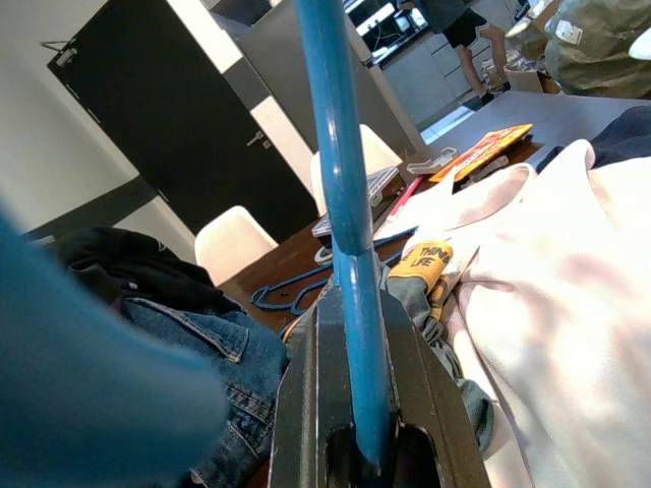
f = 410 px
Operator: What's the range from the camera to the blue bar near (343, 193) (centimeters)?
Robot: 6.1cm
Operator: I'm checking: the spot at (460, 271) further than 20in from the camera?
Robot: No
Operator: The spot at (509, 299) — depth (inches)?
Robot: 8.6in
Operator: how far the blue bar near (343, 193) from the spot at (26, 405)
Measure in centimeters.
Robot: 6.2cm
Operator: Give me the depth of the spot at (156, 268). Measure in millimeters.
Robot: 397mm
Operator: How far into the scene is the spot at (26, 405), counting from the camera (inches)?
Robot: 2.7in
